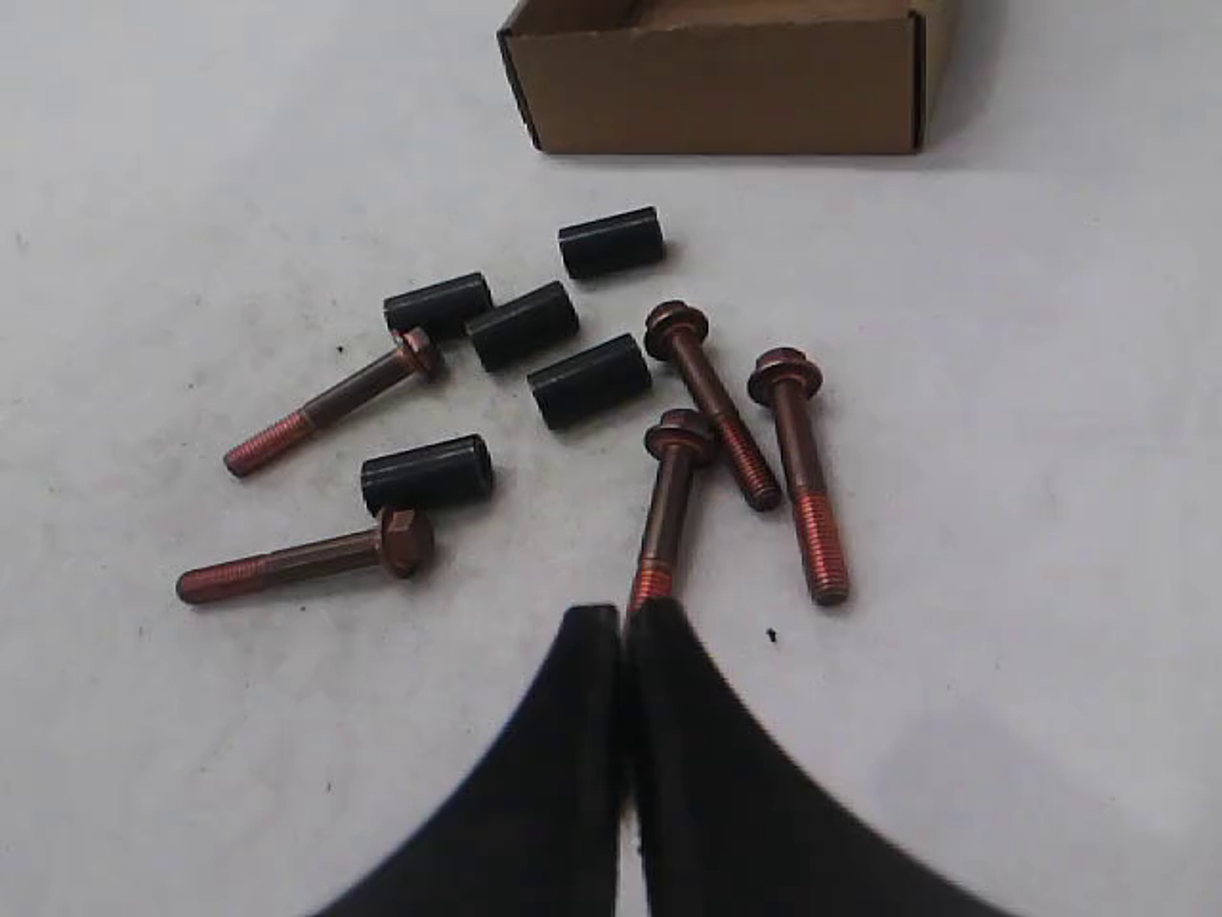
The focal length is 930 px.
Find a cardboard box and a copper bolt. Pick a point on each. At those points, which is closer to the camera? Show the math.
Cardboard box: at (608, 75), depth ≈ 33.4 cm
Copper bolt: at (413, 358), depth ≈ 29.2 cm
Compare the depths: 29.2 < 33.4
Closer to the camera: copper bolt
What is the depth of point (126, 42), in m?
0.574
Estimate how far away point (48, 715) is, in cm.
25.0
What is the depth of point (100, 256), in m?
0.410
